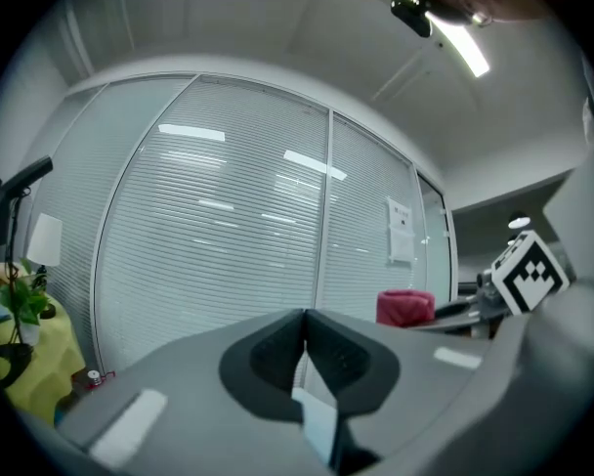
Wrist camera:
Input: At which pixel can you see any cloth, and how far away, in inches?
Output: <405, 308>, 5.7 inches
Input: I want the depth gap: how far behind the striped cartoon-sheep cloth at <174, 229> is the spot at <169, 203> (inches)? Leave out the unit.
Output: not visible
